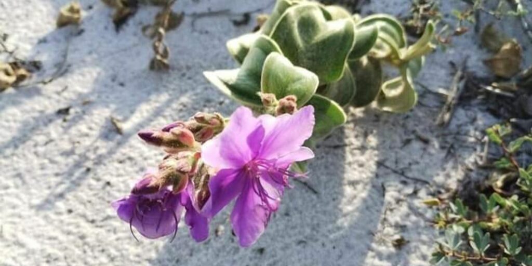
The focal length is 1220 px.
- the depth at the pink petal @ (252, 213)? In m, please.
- Looks like 0.464 metres.
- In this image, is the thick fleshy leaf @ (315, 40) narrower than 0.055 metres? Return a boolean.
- True
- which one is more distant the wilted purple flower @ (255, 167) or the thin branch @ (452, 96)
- Farther: the thin branch
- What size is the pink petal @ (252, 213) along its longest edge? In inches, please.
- around 1.0 inches
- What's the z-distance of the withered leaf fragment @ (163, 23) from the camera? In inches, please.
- Around 26.6 inches.
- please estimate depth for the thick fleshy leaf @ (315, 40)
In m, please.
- It's roughly 0.577 metres from the lens.
